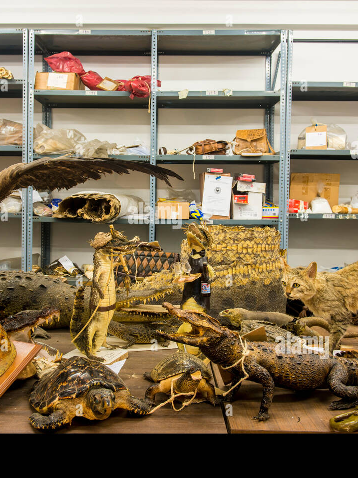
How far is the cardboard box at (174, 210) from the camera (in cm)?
329.5
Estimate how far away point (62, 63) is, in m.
3.41
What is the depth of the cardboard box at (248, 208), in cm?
335.5
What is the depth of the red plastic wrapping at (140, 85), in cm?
327.1
